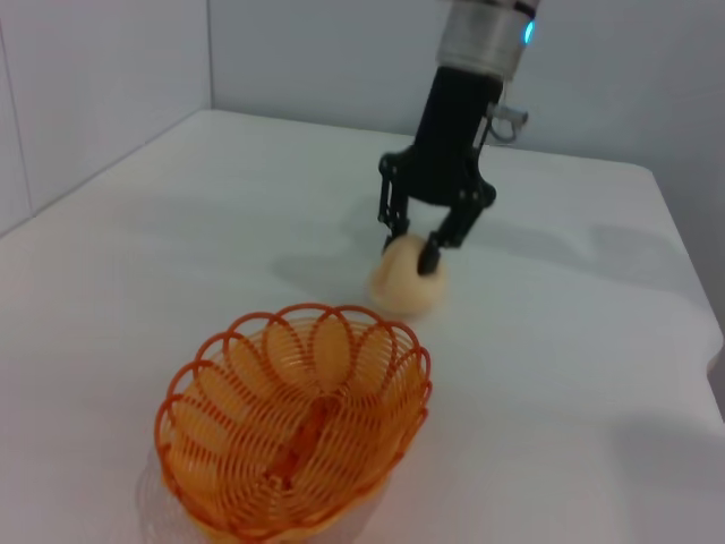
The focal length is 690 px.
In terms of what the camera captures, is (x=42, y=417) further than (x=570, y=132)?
No

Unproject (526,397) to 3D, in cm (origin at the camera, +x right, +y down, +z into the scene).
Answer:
(10.6, 7.6, 42.8)

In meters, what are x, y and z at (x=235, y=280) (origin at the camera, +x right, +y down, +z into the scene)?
(-0.091, 0.004, 0.523)

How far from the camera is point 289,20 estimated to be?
32.04 inches

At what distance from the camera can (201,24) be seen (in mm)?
813

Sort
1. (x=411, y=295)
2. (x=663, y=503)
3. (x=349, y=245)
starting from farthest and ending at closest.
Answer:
(x=349, y=245) > (x=411, y=295) > (x=663, y=503)

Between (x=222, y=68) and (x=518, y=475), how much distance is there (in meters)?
0.661

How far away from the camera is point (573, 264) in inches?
23.10

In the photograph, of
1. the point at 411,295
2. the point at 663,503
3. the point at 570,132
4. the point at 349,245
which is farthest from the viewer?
the point at 570,132

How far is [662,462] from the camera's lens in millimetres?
387

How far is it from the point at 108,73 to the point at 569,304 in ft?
1.522

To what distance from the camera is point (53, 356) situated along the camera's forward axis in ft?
1.410

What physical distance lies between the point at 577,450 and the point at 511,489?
0.053m

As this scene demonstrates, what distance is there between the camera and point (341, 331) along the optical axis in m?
0.407

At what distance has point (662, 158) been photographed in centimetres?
81.3

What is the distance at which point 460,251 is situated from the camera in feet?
1.951

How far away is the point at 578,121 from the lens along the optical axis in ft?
2.673

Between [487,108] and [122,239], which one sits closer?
[487,108]

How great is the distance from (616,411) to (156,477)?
269 millimetres

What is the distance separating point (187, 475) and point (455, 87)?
0.267 m

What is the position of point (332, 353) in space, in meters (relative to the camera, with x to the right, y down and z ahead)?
(-0.013, 0.046, 0.406)

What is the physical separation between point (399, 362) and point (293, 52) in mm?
550
